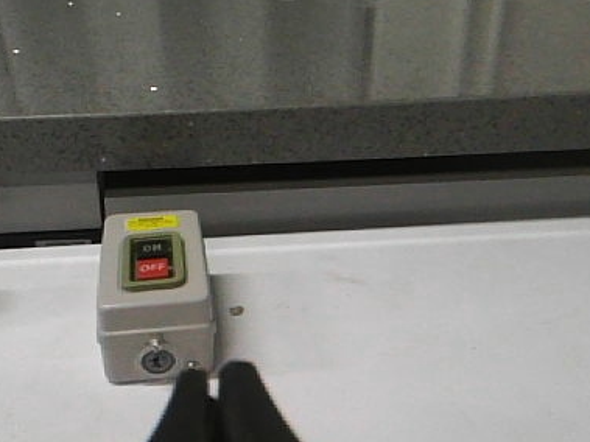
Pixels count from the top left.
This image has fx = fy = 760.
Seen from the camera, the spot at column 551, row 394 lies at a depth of 402mm.
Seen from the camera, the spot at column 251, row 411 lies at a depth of 96mm.
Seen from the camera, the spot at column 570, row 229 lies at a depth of 565mm.
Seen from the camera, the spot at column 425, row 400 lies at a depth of 393mm.
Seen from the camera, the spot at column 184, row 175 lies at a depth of 526mm.
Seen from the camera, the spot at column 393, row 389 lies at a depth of 399mm.
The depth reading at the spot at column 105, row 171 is 515mm.
